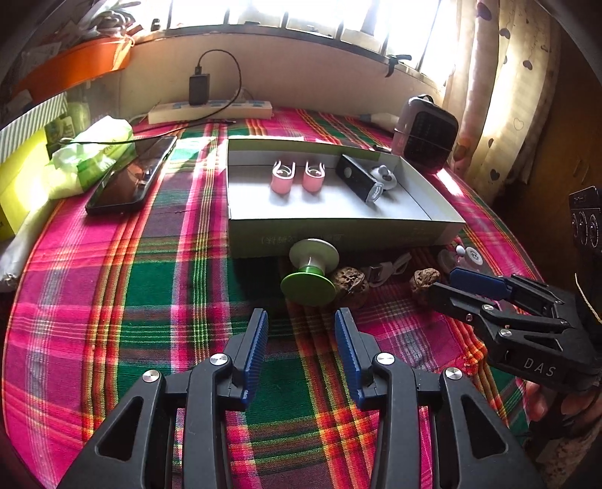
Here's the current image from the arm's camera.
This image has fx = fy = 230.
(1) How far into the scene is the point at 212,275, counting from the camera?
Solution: 0.151 m
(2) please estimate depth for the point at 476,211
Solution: 0.338 m
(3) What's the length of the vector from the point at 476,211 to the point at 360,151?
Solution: 0.265 m
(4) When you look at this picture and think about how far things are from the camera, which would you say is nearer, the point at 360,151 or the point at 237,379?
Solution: The point at 237,379
